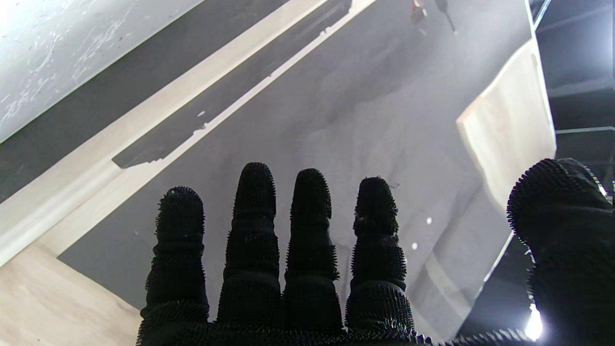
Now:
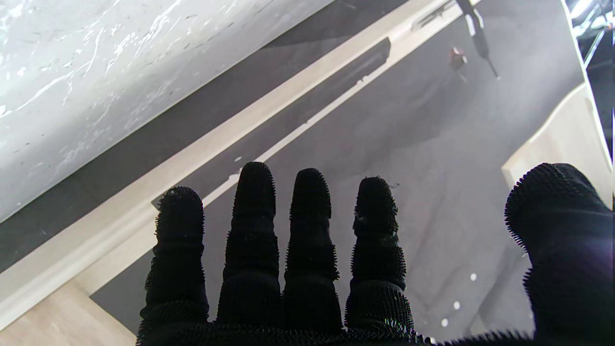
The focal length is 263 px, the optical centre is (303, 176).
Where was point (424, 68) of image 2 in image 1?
[386, 20]
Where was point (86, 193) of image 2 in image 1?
[37, 152]
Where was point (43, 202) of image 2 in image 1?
out of view
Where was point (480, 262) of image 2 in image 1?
[435, 208]
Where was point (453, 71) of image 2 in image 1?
[413, 25]
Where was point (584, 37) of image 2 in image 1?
[536, 0]
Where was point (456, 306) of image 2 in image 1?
[414, 247]
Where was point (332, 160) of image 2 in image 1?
[298, 114]
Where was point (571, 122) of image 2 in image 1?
[518, 78]
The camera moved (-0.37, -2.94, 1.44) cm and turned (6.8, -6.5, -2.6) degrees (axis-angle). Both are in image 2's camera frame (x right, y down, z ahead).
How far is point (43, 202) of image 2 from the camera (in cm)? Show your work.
Match in image 1: out of view, so can't triangulate
Depth by eye ~ 35.9 cm
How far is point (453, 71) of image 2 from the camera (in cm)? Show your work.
Match in image 1: (413, 25)
Lens distortion: small
Without the rotation = (413, 25) rotated by (-6.8, 6.5, 2.6) degrees = (448, 63)
Disparity in y = 63 - 71 = -8 px, too small to triangulate
Depth by eye ~ 67.2 cm
